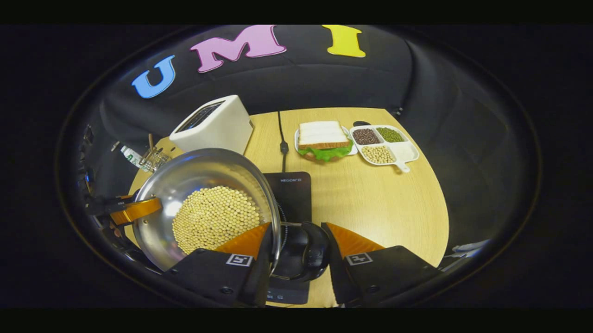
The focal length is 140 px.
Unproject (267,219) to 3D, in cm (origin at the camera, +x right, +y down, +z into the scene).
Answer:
(-3.8, 6.0, 16.8)

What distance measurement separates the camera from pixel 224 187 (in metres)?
0.20

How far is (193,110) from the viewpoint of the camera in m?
0.47

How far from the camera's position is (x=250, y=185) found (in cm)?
18.6

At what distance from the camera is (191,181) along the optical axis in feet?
0.64

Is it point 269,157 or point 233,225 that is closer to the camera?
point 233,225

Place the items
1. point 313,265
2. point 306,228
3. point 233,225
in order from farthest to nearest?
point 233,225 > point 306,228 > point 313,265

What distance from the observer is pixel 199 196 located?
0.20 metres

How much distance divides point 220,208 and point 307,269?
16.1 centimetres

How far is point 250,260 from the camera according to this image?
0.06m

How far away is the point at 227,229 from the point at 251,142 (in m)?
0.27

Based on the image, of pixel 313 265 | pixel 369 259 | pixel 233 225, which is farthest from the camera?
pixel 233 225

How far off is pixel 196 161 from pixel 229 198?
90mm

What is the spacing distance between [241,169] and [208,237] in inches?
5.05

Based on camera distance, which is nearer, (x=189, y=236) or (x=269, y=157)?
(x=189, y=236)

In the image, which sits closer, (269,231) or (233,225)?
(269,231)

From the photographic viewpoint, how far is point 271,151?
1.045 feet

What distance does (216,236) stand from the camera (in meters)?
0.16

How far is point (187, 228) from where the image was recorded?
0.16 m

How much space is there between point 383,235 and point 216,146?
364mm

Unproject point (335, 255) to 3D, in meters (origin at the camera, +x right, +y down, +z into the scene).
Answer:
(0.027, 0.063, 0.081)

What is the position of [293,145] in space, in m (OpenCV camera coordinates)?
(-0.007, -0.083, 0.317)
